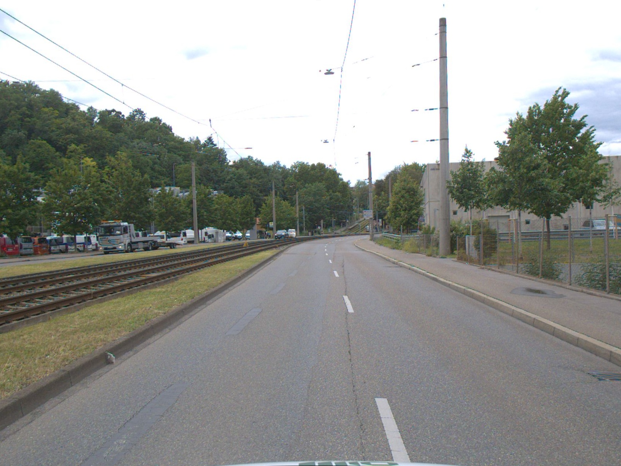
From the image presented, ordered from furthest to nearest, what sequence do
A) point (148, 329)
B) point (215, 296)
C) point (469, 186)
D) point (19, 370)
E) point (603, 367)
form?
point (469, 186)
point (215, 296)
point (148, 329)
point (603, 367)
point (19, 370)

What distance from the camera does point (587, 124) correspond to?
1367 inches

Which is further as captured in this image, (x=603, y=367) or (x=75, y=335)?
(x=75, y=335)

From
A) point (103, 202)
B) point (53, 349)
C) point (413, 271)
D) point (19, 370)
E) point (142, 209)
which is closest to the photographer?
point (19, 370)

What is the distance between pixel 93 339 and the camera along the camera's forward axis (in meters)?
8.34

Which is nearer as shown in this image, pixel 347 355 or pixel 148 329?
pixel 347 355

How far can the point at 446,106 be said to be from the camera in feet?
112

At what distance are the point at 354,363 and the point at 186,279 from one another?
42.1 ft

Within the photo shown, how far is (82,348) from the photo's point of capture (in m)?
7.55

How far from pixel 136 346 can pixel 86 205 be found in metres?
51.9

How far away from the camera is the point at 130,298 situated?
1382 centimetres

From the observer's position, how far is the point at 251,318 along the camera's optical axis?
11.0m

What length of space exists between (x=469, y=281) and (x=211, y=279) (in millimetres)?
7529

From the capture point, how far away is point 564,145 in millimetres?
34209

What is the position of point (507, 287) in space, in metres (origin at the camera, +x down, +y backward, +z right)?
(1.27, -15.35, 4.85)

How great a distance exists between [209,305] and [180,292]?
2.12m

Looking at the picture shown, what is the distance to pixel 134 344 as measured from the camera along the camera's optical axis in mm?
8150

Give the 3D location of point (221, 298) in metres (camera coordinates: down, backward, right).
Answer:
(1.40, -14.03, -1.99)

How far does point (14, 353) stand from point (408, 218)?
171 ft

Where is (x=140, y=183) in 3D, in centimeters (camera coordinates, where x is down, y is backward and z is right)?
(-518, -6932, -1876)

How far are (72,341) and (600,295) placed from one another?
10.3 m

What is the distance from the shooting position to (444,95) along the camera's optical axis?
3416 cm

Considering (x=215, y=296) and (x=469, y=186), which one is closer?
(x=215, y=296)
